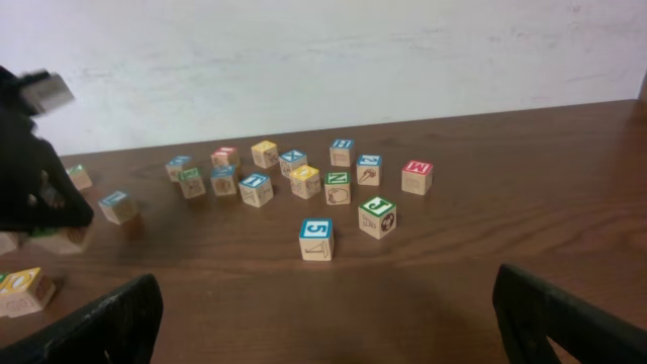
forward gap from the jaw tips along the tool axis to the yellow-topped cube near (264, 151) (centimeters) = 39.8
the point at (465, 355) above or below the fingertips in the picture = below
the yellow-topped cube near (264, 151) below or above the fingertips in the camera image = above
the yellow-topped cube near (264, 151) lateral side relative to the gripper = left
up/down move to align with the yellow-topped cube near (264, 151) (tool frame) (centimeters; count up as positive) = -9.5
